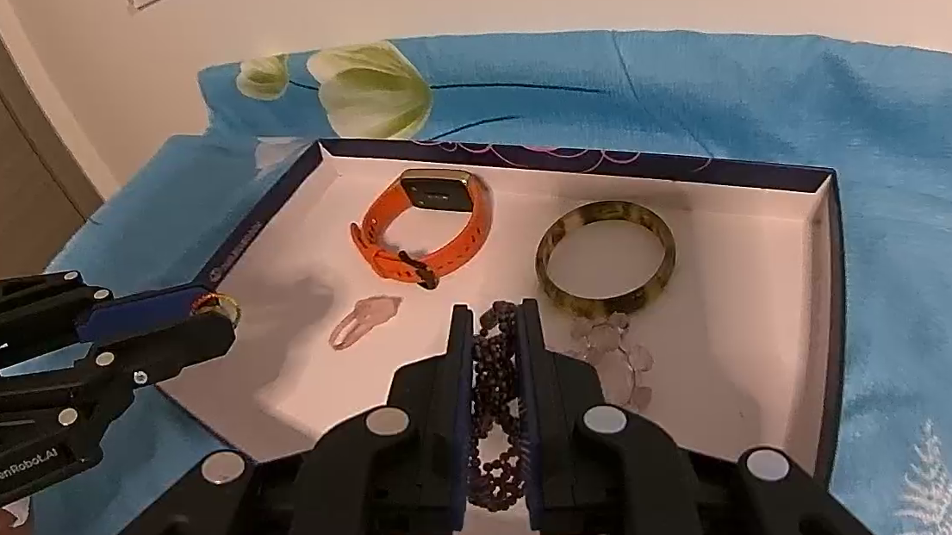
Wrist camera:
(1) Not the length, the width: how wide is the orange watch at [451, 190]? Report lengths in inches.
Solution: 2.7
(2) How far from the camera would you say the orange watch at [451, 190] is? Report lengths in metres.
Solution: 0.272
